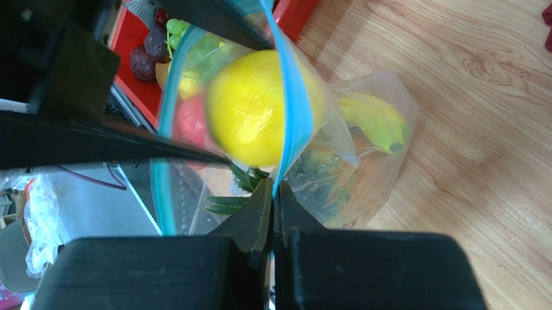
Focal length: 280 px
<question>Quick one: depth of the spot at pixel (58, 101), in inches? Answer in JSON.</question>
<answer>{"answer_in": 4.8}</answer>
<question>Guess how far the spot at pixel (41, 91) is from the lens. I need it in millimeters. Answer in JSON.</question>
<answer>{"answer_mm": 112}</answer>
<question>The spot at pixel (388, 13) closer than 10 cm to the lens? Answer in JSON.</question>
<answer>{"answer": false}</answer>
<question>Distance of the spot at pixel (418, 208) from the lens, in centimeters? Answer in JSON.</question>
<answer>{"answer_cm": 30.7}</answer>
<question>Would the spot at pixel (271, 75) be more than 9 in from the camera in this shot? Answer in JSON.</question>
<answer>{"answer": false}</answer>
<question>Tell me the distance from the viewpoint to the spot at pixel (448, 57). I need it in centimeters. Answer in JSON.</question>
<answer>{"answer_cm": 28.4}</answer>
